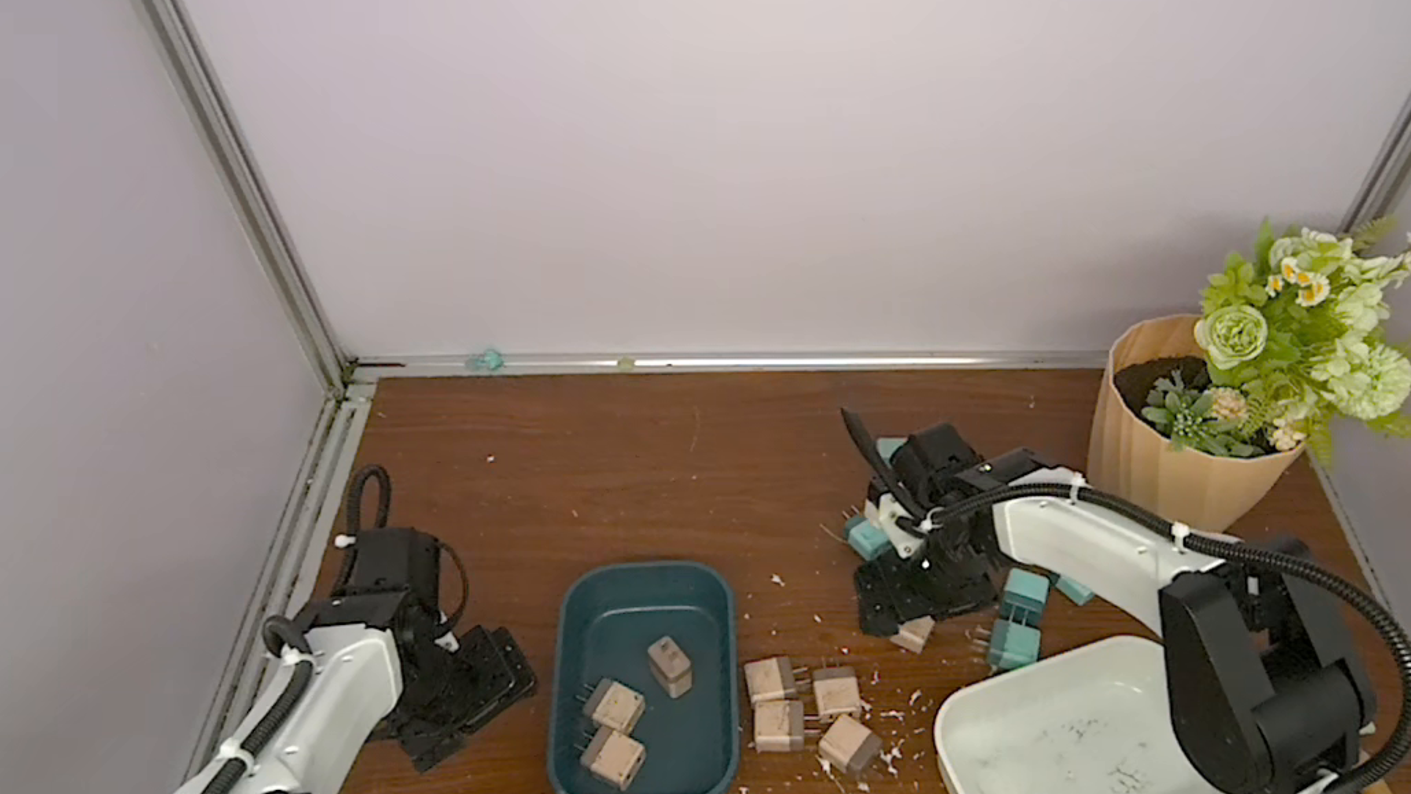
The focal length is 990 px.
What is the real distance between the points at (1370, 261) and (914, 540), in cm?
45.5
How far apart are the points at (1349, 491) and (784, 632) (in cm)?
70.1
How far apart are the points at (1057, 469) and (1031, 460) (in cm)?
2.7
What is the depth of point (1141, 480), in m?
0.972
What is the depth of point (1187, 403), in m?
0.915
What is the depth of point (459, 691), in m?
0.773
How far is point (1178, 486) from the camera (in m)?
0.939
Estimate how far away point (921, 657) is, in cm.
97.8
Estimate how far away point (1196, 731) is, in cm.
56.8
